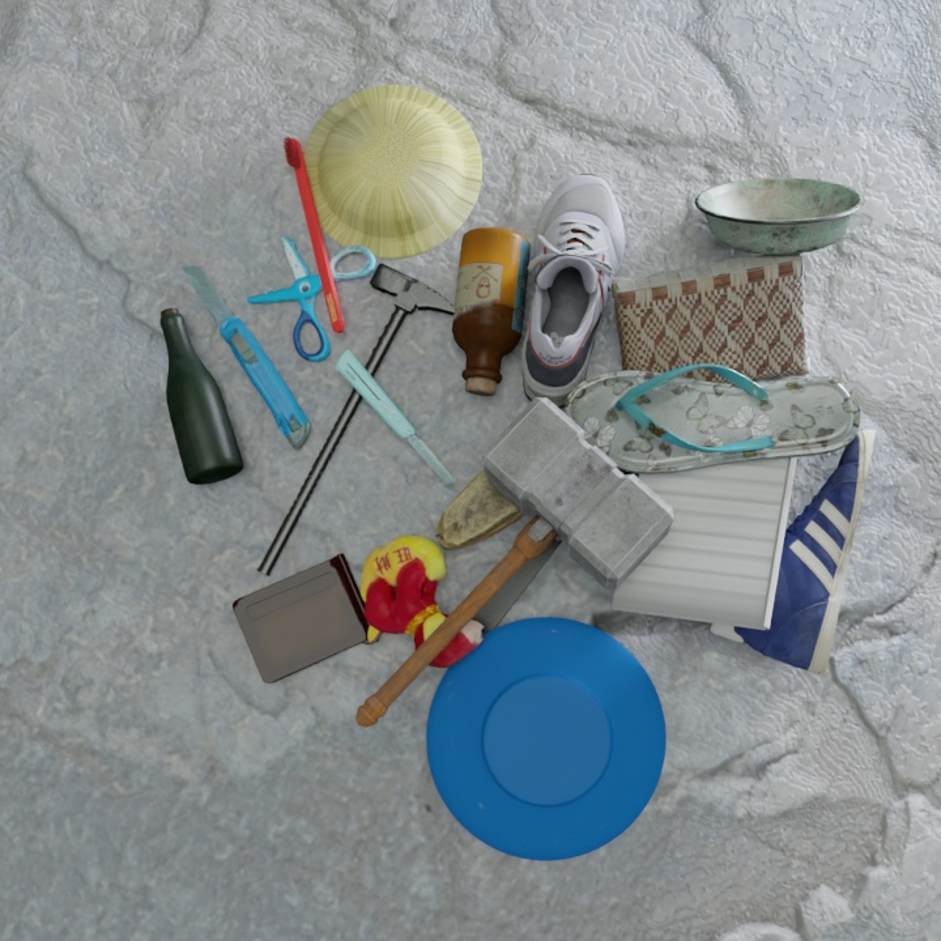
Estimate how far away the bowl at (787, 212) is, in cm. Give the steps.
Edge pixels: (695, 207), (858, 207)
True size parallel to the image plane ≈ 15.5 cm
Size in the image = 858 - 695 = 163 px
Focal length ≈ 1200 px
Depth = focal length × true size / size in the image = 1200 × 15.5 / 163 = 114.1 cm
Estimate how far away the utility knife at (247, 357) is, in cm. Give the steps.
Edge pixels: (195, 266), (305, 442)
True size parallel to the image plane ≈ 20.5 cm
Size in the image = √((305 - 195)² + (442 - 266)²) = 208 px
Depth = focal length × true size / size in the image = 1200 × 20.5 / 208 = 118.3 cm
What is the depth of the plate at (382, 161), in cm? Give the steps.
Edge pixels: (305, 163), (483, 163)
True size parallel to the image plane ≈ 17.8 cm
Size in the image = 483 - 305 = 178 px
Depth = focal length × true size / size in the image = 1200 × 17.8 / 178 = 120.0 cm
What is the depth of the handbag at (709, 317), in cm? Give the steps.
Edge pixels: (617, 323), (803, 316)
True size parallel to the image plane ≈ 17.8 cm
Size in the image = √((803 - 617)² + (323 - 316)²) = 186 px
Depth = focal length × true size / size in the image = 1200 × 17.8 / 186 = 114.8 cm
